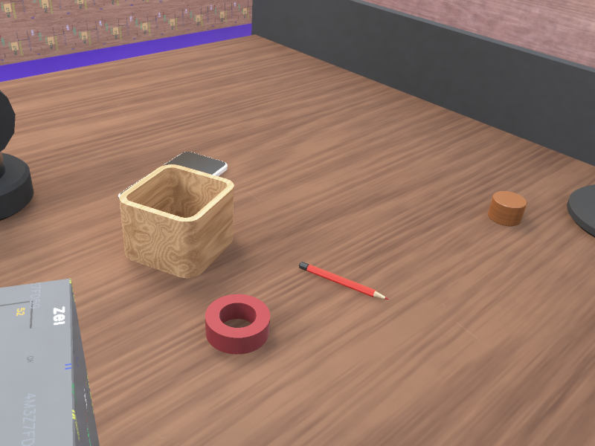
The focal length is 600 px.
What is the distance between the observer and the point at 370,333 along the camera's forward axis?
0.538 meters

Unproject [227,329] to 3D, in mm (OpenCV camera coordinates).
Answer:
(-59, 89, 501)

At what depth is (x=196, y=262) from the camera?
0.579m

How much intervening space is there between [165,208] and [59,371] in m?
0.397

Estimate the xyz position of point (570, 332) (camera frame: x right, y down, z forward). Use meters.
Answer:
(0.255, 0.102, 0.558)

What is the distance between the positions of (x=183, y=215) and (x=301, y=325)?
0.673 ft

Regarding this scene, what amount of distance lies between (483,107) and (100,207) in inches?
24.27

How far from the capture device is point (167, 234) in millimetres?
563

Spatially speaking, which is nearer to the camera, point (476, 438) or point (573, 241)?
point (476, 438)

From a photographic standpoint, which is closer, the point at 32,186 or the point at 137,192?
the point at 137,192

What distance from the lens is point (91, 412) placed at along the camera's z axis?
35.4 centimetres

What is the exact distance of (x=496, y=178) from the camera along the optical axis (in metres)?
0.811

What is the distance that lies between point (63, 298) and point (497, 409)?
0.343 meters

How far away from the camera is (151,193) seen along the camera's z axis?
0.619 m

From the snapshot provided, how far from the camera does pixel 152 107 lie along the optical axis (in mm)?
928

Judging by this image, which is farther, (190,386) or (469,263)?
(469,263)

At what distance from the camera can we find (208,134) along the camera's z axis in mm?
860
